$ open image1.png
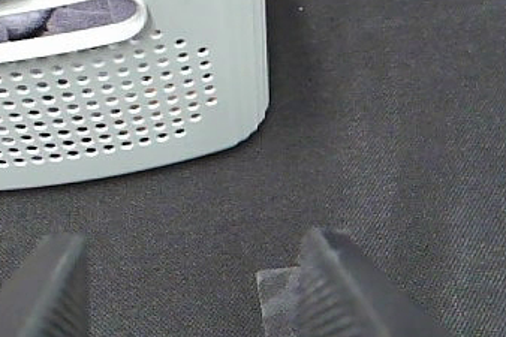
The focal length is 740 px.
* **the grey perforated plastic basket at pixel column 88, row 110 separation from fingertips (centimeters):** 27.0
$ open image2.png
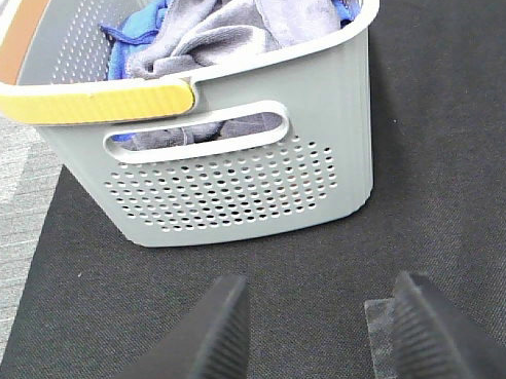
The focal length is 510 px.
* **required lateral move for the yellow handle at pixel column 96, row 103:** left
